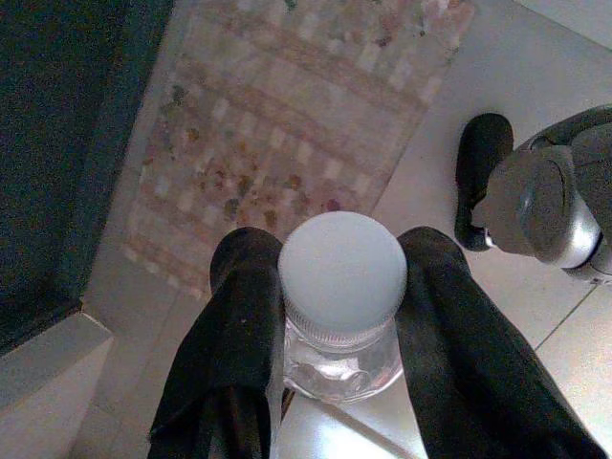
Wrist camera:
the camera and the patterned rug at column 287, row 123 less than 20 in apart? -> No
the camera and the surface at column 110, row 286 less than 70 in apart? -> Yes
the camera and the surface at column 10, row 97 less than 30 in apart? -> Yes
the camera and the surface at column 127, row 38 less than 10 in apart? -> No
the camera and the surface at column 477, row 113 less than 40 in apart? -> Yes
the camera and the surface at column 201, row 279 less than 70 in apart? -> Yes
